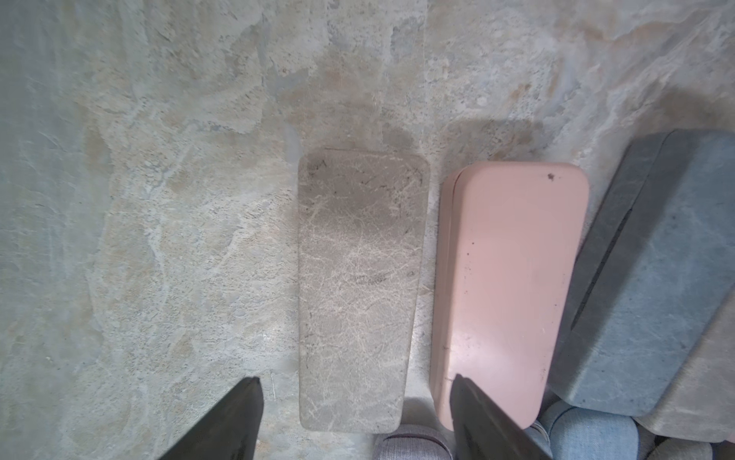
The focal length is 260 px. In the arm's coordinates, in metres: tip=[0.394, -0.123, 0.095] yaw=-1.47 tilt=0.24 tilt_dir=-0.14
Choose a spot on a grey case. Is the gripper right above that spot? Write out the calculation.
Grey case: pixel (358, 294)
Spot straight below the gripper: (352, 317)
Error right in the image: about 0.003 m
Error up in the image: about 0.013 m
Image right, in the arm's axes = (cos(yaw), sin(yaw)) = (cos(-1.47), sin(-1.47)) = (0.101, -0.995)
Image up, in the arm's axes = (-sin(yaw), cos(yaw)) = (0.995, 0.101)
Move = error right * image right + error up * image up = 0.003 * (0.101, -0.995) + 0.013 * (0.995, 0.101) = (0.013, -0.002) m
New position = tip + move = (0.394, -0.123) + (0.013, -0.002) = (0.407, -0.125) m
Distance to move = sqrt(0.013^2 + (-0.002)^2) = 0.013 m
Lined up (within 0.02 m)? 0.013 < 0.02, so yes
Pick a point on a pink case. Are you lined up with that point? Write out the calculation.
Pink case: pixel (506, 286)
Spot straight below the gripper: (352, 317)
Error right in the image: about 0.080 m
Error up in the image: about 0.018 m
Image right, in the arm's axes = (cos(yaw), sin(yaw)) = (cos(-1.47), sin(-1.47)) = (0.101, -0.995)
Image up, in the arm's axes = (-sin(yaw), cos(yaw)) = (0.995, 0.101)
Move = error right * image right + error up * image up = 0.080 * (0.101, -0.995) + 0.018 * (0.995, 0.101) = (0.026, -0.078) m
New position = tip + move = (0.394, -0.123) + (0.026, -0.078) = (0.420, -0.201) m
Distance to move = sqrt(0.026^2 + (-0.078)^2) = 0.082 m
Lined up (within 0.02 m)? 0.082 >= 0.02, so no
